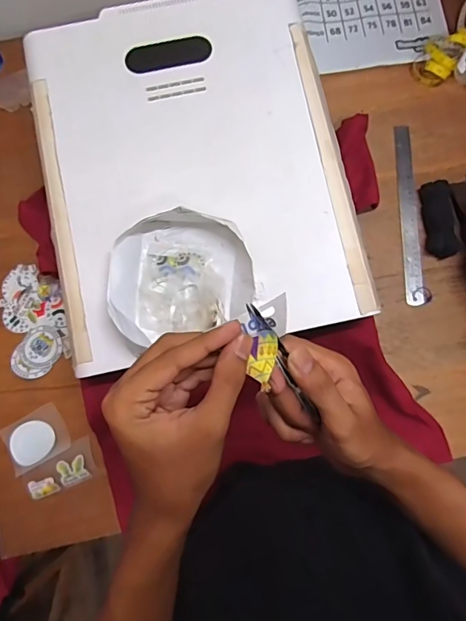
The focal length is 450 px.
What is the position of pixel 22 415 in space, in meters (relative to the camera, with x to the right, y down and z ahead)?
(-0.339, 0.168, 0.724)

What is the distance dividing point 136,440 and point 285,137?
0.48m

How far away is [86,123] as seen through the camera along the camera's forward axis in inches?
24.61

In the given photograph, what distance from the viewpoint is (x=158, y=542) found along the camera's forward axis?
28.8 cm

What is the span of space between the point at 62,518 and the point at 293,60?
29.79 inches

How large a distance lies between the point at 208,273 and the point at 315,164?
212mm

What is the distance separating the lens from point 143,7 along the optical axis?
665 millimetres

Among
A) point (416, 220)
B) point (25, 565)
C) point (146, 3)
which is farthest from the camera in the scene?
point (25, 565)

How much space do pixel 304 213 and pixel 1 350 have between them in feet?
1.73

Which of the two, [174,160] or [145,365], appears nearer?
[145,365]

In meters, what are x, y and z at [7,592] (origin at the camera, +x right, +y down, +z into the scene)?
(-0.468, 0.587, 0.935)

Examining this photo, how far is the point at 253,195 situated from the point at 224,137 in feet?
0.31

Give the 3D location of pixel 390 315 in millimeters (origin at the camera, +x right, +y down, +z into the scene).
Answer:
(262, 8, 749)

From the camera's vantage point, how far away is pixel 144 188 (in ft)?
2.03

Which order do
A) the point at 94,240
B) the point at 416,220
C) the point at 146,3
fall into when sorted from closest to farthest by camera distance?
the point at 94,240
the point at 146,3
the point at 416,220

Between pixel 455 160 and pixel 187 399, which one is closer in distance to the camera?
pixel 187 399

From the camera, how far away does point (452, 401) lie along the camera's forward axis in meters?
0.72

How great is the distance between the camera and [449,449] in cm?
70.8

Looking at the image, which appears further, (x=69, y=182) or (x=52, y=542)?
(x=52, y=542)

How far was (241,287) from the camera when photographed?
0.57 metres

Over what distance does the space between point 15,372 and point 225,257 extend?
404 mm

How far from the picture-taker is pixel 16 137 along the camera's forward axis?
0.82 meters

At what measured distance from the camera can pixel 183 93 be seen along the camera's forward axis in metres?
0.63
